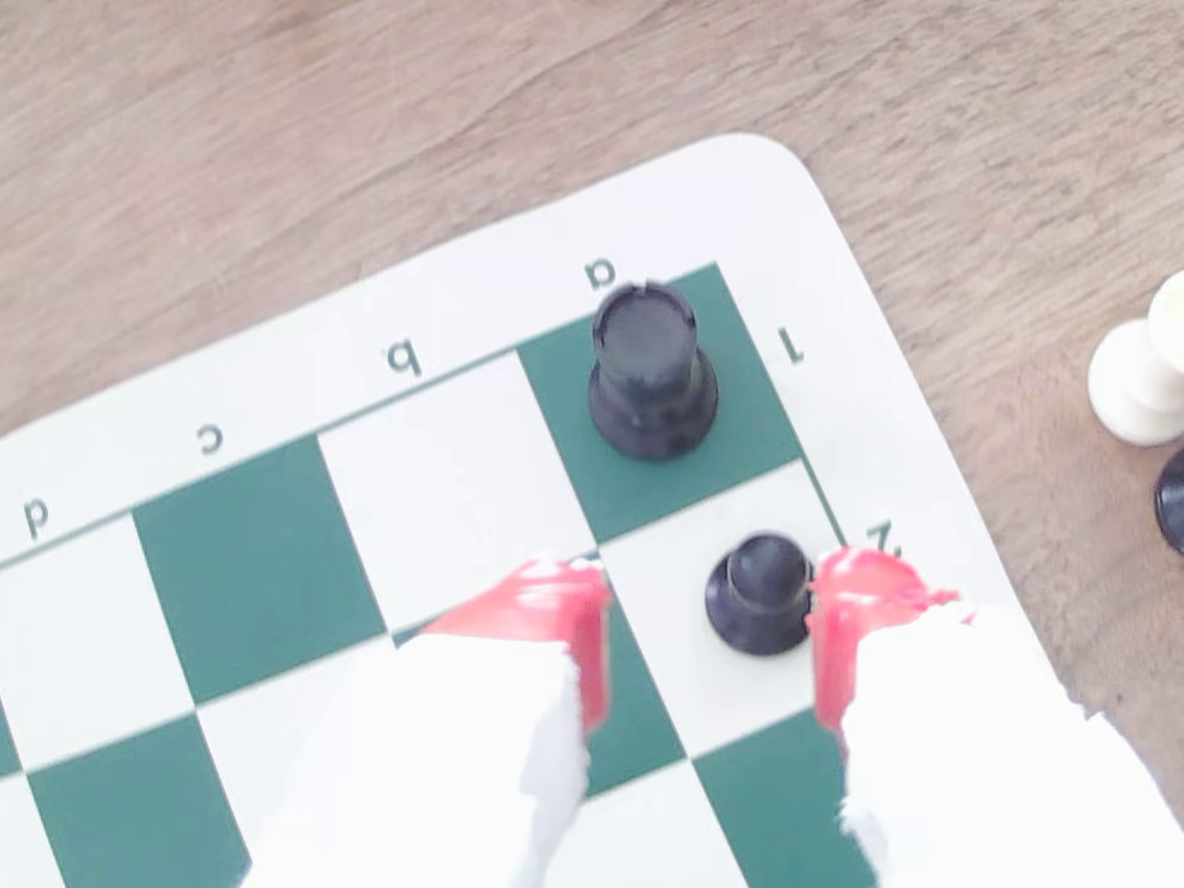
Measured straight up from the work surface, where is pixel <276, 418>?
Roughly 0.0 cm
